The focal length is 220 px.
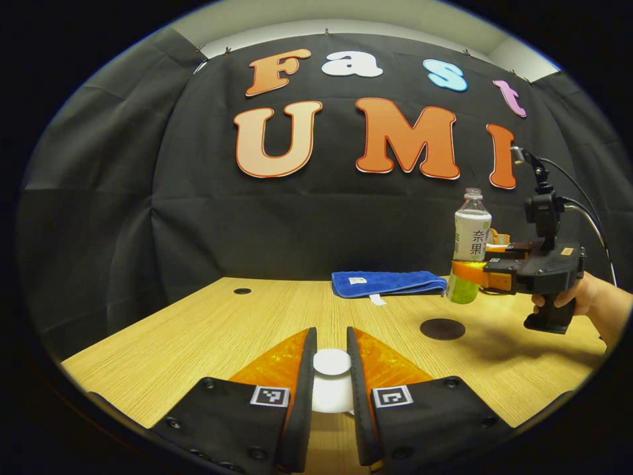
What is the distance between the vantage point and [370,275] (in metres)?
0.655

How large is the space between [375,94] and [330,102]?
0.168m

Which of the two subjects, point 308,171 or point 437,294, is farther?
point 308,171

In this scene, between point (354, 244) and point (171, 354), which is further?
point (354, 244)

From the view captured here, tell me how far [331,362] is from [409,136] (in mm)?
725

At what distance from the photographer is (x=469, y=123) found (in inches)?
19.98

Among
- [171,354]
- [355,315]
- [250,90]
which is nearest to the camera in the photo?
[171,354]

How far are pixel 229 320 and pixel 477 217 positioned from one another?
1.784ft

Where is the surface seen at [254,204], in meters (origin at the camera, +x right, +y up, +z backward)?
(-0.211, 0.125, -0.684)

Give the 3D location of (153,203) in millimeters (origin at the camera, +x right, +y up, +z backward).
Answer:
(-625, 148, -616)

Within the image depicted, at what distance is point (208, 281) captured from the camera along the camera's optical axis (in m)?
0.741

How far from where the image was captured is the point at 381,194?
25.00 inches

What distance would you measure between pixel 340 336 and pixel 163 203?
2.506 feet

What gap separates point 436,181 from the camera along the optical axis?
58.7cm

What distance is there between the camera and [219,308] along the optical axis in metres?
0.472

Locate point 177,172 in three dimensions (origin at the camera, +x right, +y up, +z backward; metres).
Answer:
(-0.521, 0.275, -0.628)

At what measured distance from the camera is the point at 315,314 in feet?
1.542

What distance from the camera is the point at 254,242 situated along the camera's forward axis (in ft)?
2.352

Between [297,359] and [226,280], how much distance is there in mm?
703

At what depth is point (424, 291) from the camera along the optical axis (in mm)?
536

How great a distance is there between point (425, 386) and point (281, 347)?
0.289ft

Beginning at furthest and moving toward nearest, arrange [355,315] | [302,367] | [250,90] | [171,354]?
[250,90], [355,315], [171,354], [302,367]
